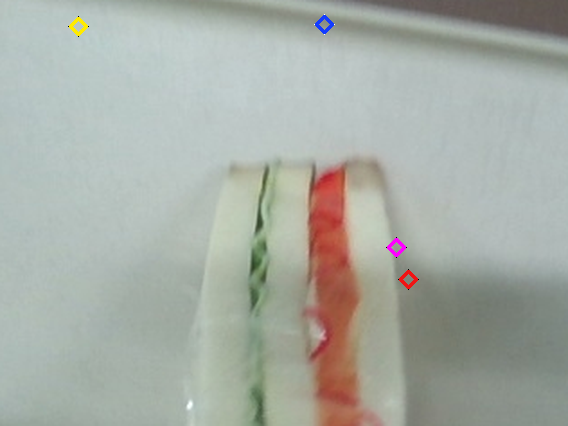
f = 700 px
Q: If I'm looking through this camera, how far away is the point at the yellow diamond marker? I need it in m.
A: 0.218 metres
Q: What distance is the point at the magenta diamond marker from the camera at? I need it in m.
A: 0.214 metres
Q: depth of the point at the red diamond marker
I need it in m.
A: 0.215 metres
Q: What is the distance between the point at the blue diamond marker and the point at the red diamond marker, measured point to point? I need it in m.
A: 0.080 metres
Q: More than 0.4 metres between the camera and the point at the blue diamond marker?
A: no
